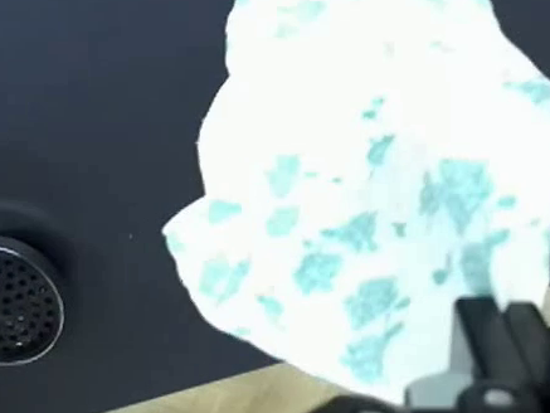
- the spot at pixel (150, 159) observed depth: 596 mm
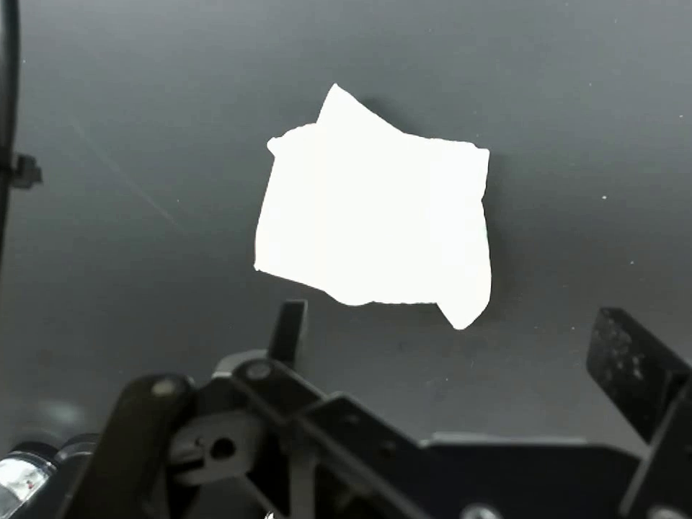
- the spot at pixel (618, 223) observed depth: 416 mm
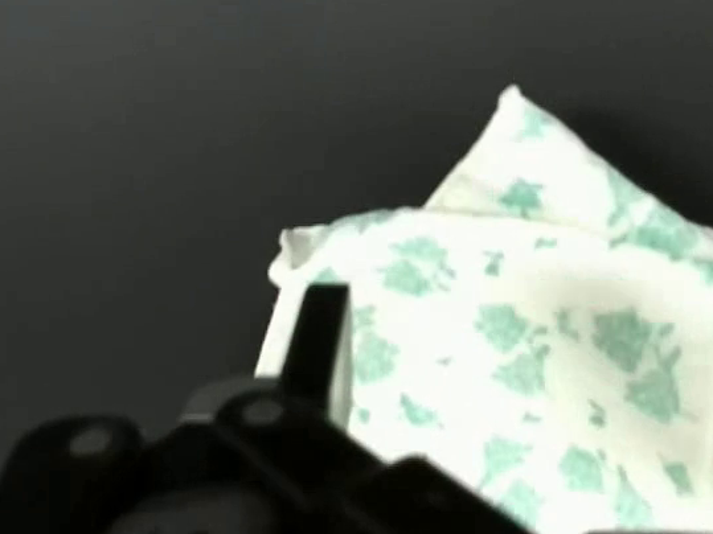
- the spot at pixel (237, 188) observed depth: 263 mm
